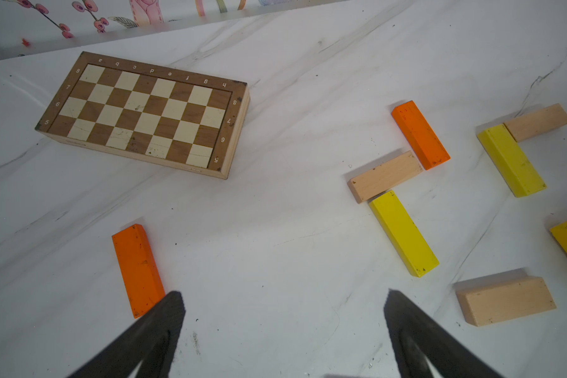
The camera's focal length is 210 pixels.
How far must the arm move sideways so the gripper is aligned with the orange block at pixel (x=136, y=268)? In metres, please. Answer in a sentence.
The left-right offset of the orange block at pixel (x=136, y=268) with respect to the end effector is 0.161 m left.

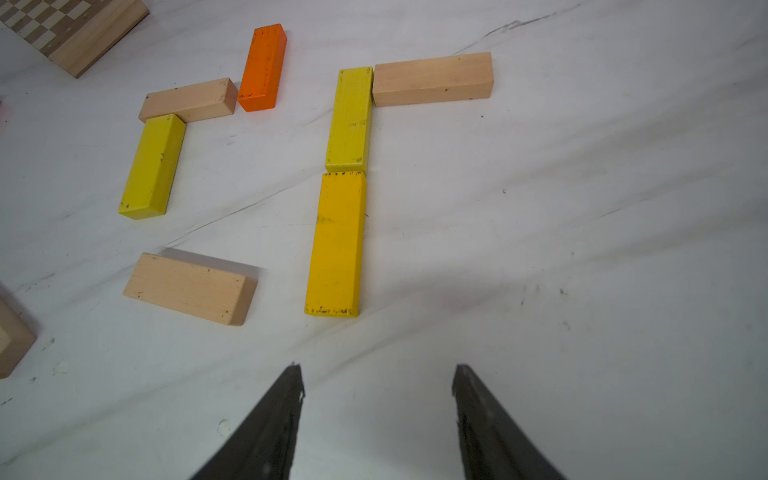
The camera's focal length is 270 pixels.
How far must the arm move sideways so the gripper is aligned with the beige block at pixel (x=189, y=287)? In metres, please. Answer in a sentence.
The left-right offset of the beige block at pixel (x=189, y=287) with respect to the end effector is 0.122 m left.

